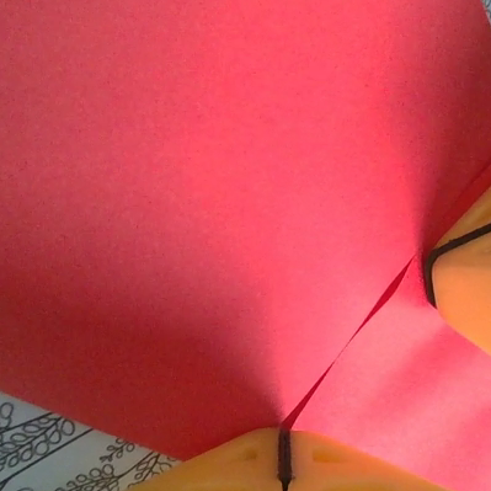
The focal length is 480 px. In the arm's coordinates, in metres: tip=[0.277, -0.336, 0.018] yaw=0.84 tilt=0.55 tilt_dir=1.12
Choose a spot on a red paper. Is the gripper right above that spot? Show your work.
Red paper: pixel (154, 195)
Spot straight below the gripper: (278, 448)
Offset right in the picture ≈ -0.021 m
Offset up in the picture ≈ 0.051 m
Picture right, in the arm's axes = (cos(yaw), sin(yaw)) = (cos(0.84), sin(0.84)) = (0.667, 0.745)
Picture up, in the arm's axes = (-sin(yaw), cos(yaw)) = (-0.745, 0.667)
Move = offset right × picture right + offset up × picture up = -0.021 × (0.667, 0.745) + 0.051 × (-0.745, 0.667) = (-0.052, 0.018) m
New position = tip + move = (0.277, -0.336) + (-0.052, 0.018) = (0.225, -0.318) m
Length of the move = √((-0.052)² + 0.018²) = 0.055 m
Lined up (within 0.02 m)? 0.055 ≥ 0.02, so no
